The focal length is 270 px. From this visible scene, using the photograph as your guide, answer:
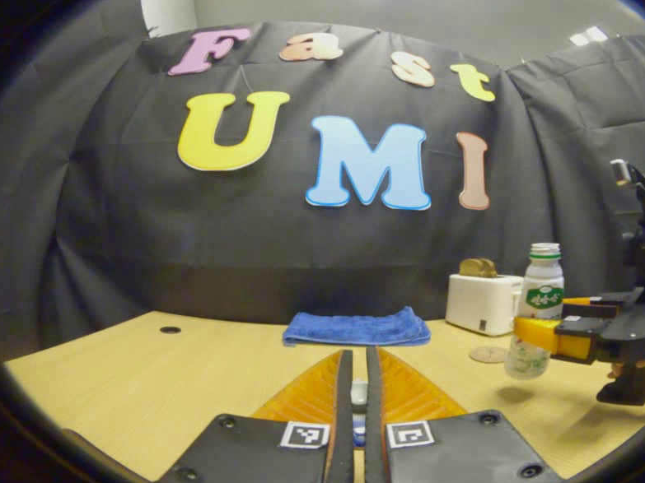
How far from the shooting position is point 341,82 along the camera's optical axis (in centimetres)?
75.7

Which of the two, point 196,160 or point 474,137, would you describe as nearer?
point 196,160

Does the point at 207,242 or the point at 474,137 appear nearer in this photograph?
the point at 207,242

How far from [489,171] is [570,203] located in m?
0.37

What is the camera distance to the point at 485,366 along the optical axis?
0.37 metres

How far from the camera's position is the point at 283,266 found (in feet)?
2.28

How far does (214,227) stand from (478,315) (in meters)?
0.75

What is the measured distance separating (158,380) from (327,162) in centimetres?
72.3

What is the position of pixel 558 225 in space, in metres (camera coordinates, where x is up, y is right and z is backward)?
(0.063, 0.878, -0.686)

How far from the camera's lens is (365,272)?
0.71m

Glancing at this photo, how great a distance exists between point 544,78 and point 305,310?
159.4 centimetres

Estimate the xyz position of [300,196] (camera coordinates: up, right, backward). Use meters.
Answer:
(0.141, -0.063, -0.713)

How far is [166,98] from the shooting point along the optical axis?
690mm

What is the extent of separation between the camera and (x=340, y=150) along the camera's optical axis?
2.398 feet

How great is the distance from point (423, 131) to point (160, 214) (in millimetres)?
885

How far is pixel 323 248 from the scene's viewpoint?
706 mm

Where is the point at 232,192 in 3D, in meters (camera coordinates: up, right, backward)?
(0.156, -0.257, -0.703)

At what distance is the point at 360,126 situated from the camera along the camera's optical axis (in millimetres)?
744

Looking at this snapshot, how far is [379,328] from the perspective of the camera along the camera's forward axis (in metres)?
0.60

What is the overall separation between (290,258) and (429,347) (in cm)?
43.3
